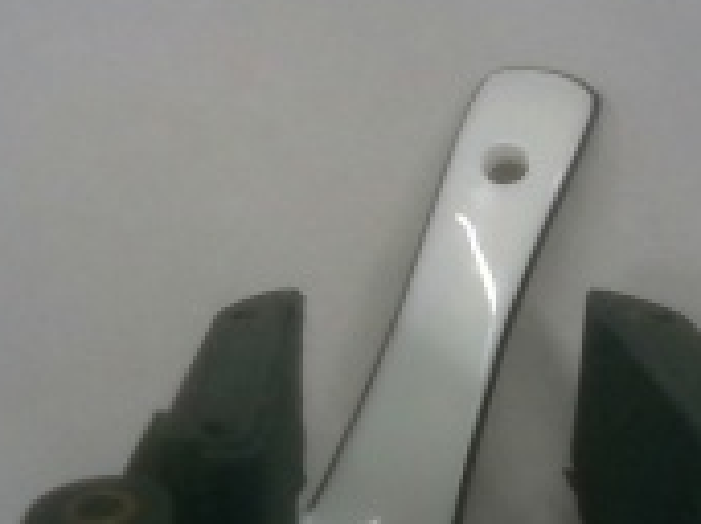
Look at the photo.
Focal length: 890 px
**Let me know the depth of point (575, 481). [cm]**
11.4

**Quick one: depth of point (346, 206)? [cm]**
13.5

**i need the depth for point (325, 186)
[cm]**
13.6

